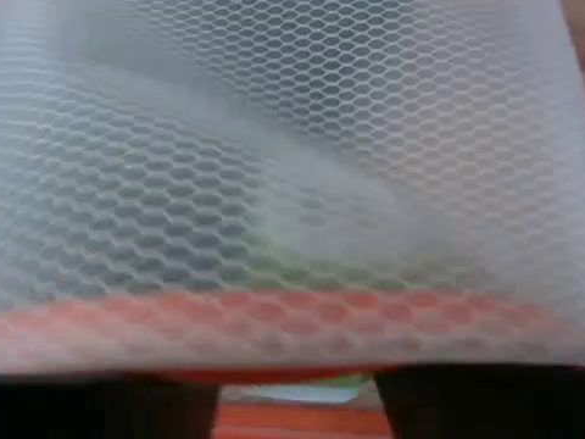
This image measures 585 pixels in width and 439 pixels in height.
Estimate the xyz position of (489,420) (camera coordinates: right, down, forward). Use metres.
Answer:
(0.027, 0.028, 0.058)

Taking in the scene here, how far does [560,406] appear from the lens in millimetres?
47

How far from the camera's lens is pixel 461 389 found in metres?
0.064

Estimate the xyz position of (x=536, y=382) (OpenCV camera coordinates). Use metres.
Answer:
(0.029, 0.020, 0.050)

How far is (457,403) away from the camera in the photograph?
0.213 feet

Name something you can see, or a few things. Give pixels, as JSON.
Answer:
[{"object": "mesh", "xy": [261, 183]}]

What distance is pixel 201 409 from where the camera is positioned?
74mm

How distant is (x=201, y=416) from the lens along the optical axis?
2.93 inches

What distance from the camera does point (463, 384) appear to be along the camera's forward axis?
0.063m

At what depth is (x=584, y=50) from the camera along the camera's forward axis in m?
0.131

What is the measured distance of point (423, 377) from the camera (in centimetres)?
7.5
